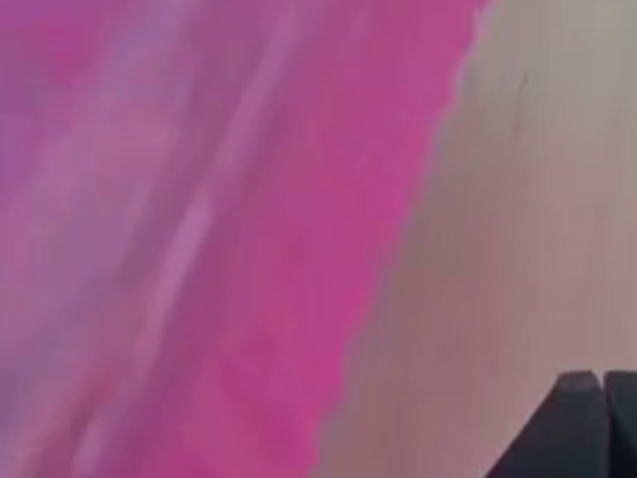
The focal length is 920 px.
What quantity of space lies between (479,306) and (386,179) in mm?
56

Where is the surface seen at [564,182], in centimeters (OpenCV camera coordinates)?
(7.2, -1.7, 26.2)

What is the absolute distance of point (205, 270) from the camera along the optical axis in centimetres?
28.5

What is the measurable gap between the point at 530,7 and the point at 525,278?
0.109 meters

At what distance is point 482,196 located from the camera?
26.7 centimetres

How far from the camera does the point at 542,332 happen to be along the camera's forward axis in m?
0.236

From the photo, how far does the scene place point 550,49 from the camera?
29.4 centimetres

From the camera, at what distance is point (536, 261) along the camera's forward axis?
0.249m

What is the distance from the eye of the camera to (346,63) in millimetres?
317

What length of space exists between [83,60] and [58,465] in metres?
0.157

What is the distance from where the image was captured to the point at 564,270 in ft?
0.804

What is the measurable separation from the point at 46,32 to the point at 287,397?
192 millimetres

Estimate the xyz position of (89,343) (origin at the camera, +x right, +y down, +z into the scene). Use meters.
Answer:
(-0.063, 0.030, 0.283)

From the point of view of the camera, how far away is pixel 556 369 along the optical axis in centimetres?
22.8

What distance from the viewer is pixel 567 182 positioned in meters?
0.261

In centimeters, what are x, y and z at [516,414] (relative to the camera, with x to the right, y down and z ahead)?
(5.0, 4.4, 22.5)

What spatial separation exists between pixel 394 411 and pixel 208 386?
0.055 metres
